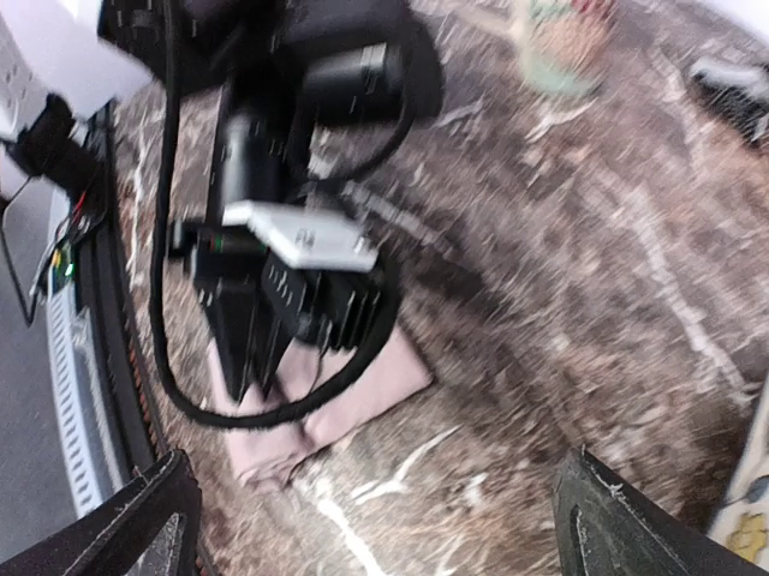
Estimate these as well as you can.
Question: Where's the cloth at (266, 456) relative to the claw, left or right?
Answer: left

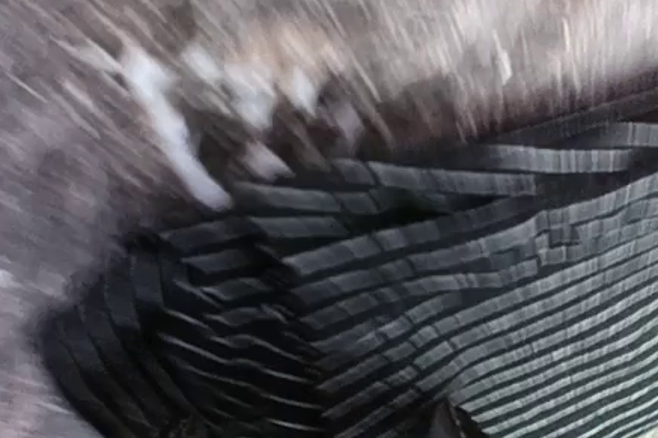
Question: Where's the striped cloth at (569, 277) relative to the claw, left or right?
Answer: right

